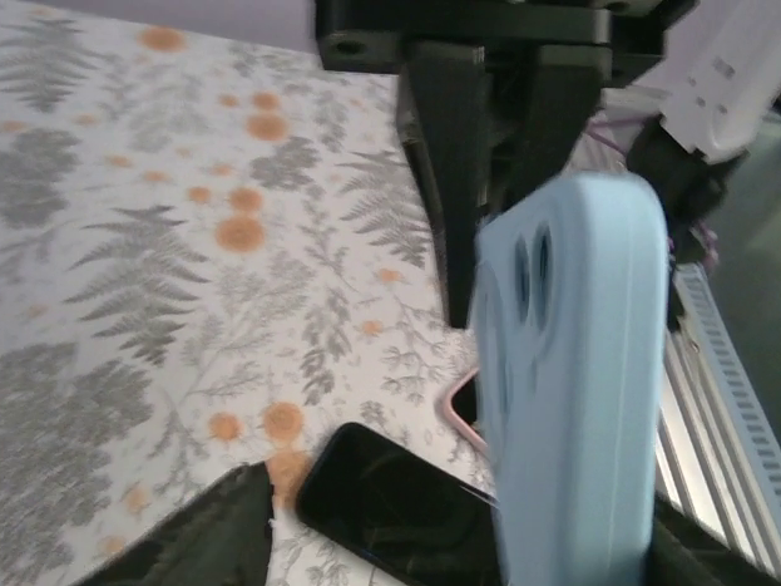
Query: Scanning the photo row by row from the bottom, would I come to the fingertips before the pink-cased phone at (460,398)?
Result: yes
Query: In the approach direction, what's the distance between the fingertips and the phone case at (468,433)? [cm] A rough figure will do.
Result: about 26 centimetres
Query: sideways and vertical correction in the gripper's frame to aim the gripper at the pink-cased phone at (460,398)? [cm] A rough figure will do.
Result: right by 3 centimetres, down by 18 centimetres
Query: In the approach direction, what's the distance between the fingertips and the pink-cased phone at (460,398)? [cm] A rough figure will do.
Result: about 28 centimetres
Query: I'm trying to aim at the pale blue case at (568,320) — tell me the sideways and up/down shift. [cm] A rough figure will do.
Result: right by 2 centimetres, up by 4 centimetres
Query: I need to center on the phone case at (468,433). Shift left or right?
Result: right
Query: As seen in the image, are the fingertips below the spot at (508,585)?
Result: no
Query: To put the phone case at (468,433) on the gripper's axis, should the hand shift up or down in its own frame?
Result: down
